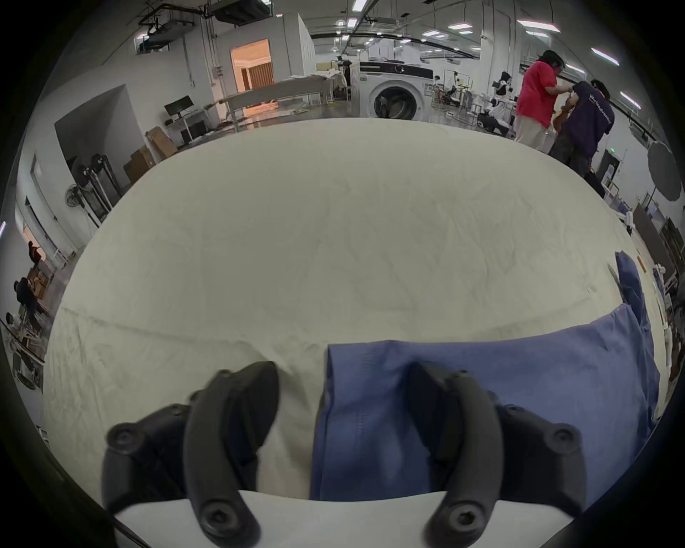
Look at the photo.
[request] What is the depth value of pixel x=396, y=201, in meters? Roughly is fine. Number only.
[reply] 0.21
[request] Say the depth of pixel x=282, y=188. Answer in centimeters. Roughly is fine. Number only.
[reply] 22
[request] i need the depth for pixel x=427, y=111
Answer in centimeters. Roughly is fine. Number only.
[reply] 120
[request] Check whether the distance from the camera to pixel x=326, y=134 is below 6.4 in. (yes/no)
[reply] no
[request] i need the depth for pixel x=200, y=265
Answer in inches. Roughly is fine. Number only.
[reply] 7
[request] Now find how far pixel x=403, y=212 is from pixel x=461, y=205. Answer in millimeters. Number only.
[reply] 80
